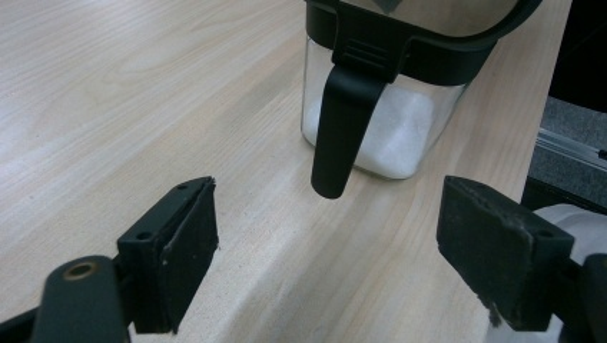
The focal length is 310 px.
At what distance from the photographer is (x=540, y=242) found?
0.203 ft

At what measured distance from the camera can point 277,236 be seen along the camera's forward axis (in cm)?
15.1

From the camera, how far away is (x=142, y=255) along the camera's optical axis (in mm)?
61

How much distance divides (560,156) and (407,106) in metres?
1.081

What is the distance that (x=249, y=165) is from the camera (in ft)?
0.575

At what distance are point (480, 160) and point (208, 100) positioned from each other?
0.573 feet

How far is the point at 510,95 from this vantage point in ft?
0.739

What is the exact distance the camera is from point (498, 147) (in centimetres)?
19.3

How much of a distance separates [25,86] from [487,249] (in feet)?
0.893

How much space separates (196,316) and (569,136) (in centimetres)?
121.0

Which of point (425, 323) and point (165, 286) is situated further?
point (425, 323)

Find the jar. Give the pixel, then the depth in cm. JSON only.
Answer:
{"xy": [390, 107], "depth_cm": 13.8}

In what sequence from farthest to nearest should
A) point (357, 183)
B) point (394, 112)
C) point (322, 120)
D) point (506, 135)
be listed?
point (506, 135), point (357, 183), point (394, 112), point (322, 120)

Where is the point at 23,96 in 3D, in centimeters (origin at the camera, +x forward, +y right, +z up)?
(19.7, -17.9, 4.8)

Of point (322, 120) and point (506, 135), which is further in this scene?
point (506, 135)

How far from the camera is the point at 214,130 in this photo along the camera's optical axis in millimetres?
189

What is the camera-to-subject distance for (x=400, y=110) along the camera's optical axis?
13.8 cm

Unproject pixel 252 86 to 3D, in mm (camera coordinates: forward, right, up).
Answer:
(215, -35, 59)
